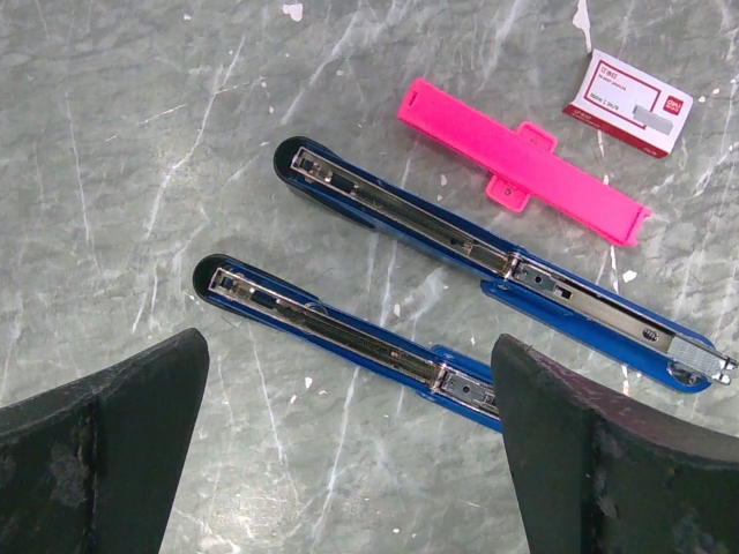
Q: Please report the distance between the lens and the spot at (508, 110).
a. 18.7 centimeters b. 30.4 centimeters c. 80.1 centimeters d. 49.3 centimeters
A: b
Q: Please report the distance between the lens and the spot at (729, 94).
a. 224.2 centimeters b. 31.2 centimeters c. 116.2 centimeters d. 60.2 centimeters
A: b
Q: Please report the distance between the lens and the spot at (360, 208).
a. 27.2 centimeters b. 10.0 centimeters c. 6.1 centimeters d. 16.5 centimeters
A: a
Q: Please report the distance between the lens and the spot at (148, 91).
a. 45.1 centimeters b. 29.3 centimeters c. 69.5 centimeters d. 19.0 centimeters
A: b
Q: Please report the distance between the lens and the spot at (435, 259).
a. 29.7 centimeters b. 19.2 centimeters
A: a
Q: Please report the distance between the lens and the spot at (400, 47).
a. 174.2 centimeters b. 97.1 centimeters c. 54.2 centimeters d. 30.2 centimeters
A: d
